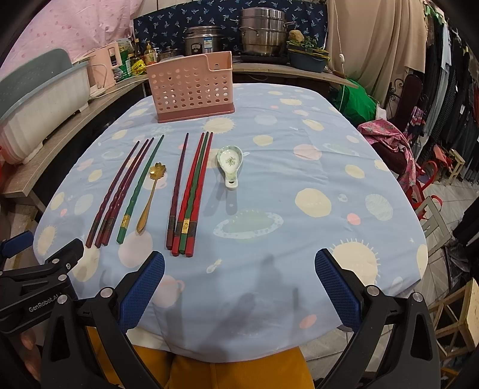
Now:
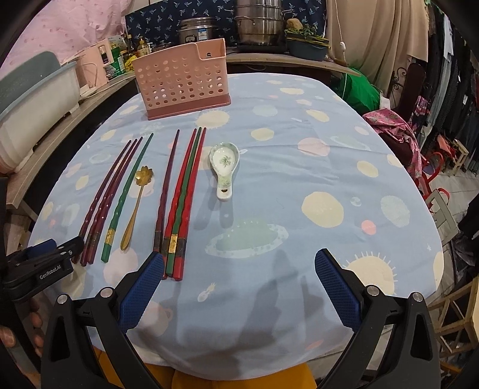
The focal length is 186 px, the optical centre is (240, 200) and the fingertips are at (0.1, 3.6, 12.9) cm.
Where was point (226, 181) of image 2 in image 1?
[233, 177]
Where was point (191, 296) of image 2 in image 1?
[201, 269]
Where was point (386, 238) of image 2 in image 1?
[369, 229]
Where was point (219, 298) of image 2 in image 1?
[225, 270]
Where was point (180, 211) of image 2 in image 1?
[192, 200]
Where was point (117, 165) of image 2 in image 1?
[129, 161]
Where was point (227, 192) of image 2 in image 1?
[234, 183]
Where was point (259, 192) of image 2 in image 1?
[259, 187]
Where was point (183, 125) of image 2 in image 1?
[192, 129]
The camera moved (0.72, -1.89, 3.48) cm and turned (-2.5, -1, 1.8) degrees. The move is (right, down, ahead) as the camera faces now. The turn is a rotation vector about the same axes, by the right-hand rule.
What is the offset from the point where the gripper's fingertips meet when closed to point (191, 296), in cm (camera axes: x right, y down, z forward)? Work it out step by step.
Match in image 1: (201, 269)
Lens distortion: too large to triangulate
Depth ≈ 13.5 cm
Right of the camera ≈ -4.0 cm
Down from the camera ≈ 7.9 cm
Offset = (right, down, depth) - fingertips = (-4.0, 7.9, 13.5) - (0.1, 3.6, 12.9) = (-4.1, 4.3, 0.6) cm
Would closing now pinch that exact spot? no
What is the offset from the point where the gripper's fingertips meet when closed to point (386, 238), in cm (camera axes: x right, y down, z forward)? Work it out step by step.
Match in image 1: (369, 229)
Lens distortion: too large to triangulate
Depth ≈ 15.0 cm
Right of the camera ≈ 15.5 cm
Down from the camera ≈ 4.1 cm
Offset = (right, down, depth) - fingertips = (15.5, 4.1, 15.0) - (0.1, 3.6, 12.9) = (15.4, 0.5, 2.1) cm
Would closing now pinch that exact spot? no
